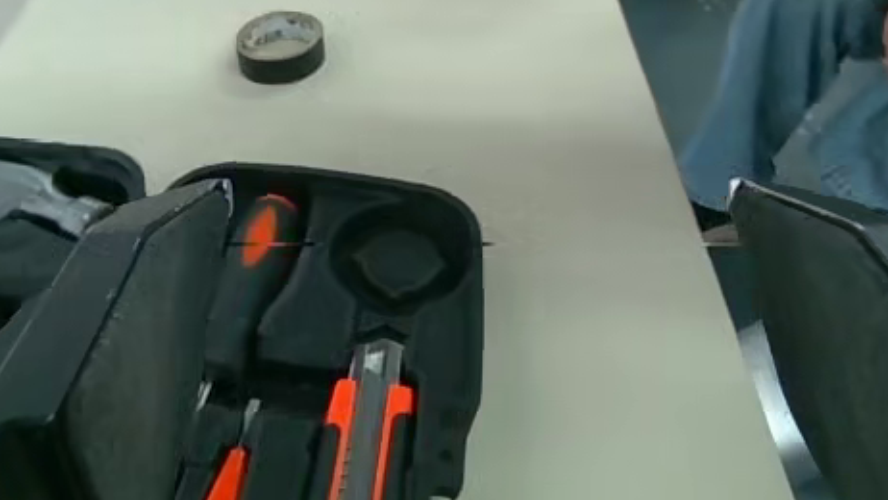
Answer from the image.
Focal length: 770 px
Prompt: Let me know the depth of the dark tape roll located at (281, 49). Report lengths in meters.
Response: Approximately 0.432 m.

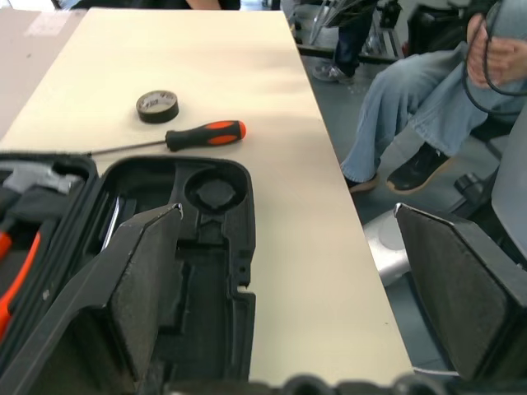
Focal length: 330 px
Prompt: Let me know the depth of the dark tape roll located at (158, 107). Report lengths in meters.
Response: Approximately 0.404 m.

